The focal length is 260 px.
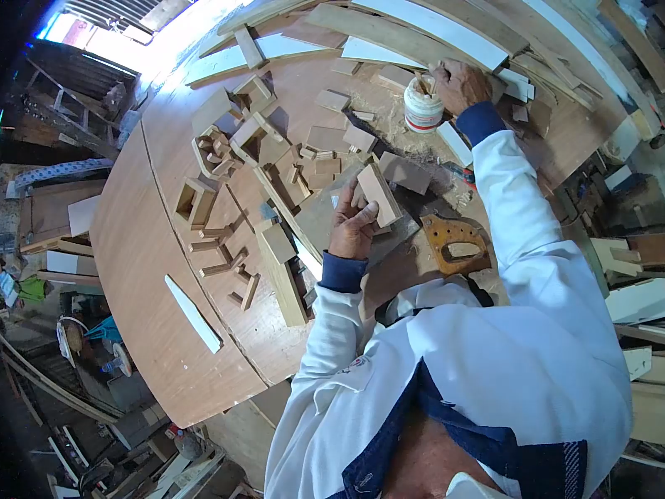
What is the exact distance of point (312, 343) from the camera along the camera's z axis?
388 mm

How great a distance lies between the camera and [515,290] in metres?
0.280

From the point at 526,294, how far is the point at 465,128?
0.800 ft

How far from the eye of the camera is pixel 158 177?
76.5 centimetres

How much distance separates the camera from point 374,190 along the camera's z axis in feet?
1.252

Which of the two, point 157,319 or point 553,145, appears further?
point 157,319

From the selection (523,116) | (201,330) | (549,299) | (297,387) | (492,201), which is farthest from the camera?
(201,330)

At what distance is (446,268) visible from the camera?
1.521 ft

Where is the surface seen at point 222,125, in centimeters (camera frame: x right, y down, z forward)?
(-31.4, -34.2, 60.8)

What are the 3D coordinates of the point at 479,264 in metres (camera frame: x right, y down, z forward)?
(0.288, 0.028, 0.446)

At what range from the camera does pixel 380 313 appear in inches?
16.63

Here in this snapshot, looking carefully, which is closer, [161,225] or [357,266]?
[357,266]

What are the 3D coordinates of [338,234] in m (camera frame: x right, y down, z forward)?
(0.008, -0.022, 0.381)

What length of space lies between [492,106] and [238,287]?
67.7 cm

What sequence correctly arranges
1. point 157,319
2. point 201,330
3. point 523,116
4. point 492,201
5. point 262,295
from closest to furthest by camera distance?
1. point 492,201
2. point 523,116
3. point 262,295
4. point 201,330
5. point 157,319

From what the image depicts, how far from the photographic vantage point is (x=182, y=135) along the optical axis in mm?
699

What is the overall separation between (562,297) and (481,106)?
0.879 ft

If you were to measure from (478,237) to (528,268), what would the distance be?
21.1cm

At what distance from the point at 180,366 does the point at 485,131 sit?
42.78 inches

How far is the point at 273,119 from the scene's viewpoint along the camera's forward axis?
59.5 centimetres

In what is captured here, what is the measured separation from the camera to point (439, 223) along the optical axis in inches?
18.49

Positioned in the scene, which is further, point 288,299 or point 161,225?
point 161,225

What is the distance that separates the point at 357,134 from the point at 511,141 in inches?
12.64
